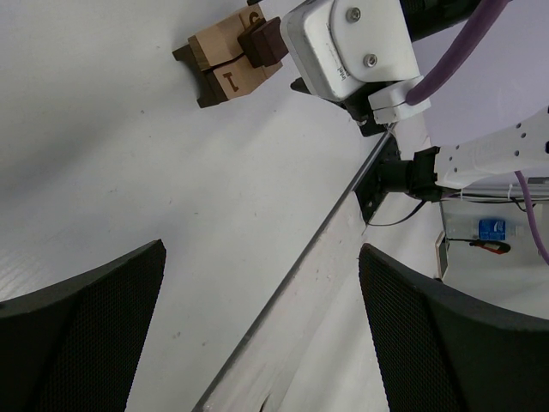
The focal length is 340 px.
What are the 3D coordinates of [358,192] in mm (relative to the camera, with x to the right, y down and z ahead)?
(152, -28, 604)

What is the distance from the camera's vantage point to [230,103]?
380 mm

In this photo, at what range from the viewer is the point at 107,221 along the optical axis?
0.939 feet

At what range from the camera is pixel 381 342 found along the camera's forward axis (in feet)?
0.378

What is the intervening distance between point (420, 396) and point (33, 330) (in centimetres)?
9.2

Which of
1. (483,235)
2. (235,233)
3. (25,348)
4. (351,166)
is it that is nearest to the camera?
(25,348)

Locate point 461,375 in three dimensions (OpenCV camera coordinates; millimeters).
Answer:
(38, 33, 66)

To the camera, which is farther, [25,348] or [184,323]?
[184,323]

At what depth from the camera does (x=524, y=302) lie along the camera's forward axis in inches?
43.58

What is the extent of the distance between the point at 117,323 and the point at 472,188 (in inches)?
37.69

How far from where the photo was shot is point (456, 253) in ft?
3.719

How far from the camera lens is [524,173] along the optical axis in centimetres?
76.0

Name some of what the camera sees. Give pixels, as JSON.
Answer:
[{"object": "purple cable", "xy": [463, 51]}]

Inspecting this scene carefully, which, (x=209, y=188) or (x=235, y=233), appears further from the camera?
(x=235, y=233)

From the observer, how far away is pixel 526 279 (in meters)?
1.050

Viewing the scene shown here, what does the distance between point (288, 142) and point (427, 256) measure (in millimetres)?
678

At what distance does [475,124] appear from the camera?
79.0 centimetres

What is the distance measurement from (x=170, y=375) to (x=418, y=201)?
2.432ft
